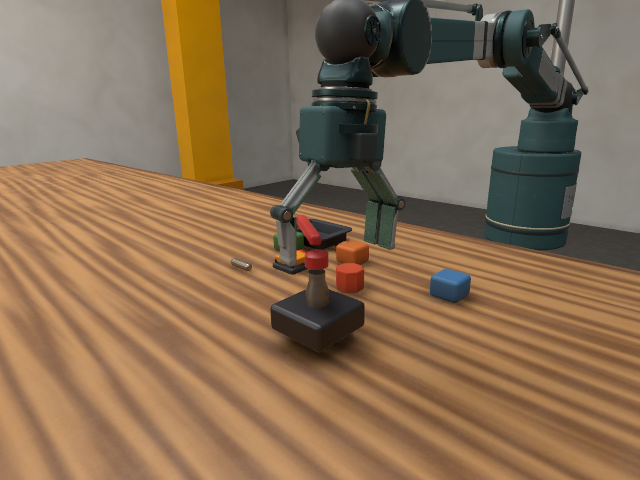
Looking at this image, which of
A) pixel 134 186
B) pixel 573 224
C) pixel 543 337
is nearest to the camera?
pixel 543 337

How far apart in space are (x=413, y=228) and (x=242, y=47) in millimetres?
5095

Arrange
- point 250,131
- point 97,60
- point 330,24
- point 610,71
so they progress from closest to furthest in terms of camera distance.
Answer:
point 330,24, point 610,71, point 97,60, point 250,131

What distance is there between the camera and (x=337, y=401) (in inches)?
21.60

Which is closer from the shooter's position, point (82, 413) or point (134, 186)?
point (82, 413)

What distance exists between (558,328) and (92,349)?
75.9 cm

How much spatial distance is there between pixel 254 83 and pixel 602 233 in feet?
14.61

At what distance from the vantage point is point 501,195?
1.55 metres

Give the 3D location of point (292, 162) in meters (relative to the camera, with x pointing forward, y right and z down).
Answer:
(6.591, -0.425, -1.198)

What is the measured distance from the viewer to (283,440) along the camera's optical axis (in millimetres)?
487

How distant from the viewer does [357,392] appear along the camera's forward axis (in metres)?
0.56

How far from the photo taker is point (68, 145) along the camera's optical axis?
4.31 metres

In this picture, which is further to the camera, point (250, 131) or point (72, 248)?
point (250, 131)

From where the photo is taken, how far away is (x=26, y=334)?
72.3 centimetres

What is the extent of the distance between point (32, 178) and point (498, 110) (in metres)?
4.05

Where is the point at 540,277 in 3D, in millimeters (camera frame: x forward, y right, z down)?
(912, 472, 80)

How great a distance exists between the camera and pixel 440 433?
49.3 centimetres

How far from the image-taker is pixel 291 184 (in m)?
6.24

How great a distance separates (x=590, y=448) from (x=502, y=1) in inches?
182.00

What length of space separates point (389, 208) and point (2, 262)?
98.4 cm

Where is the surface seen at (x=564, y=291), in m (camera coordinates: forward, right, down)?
(0.845, 0.485, 0.102)

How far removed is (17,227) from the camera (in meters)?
1.36
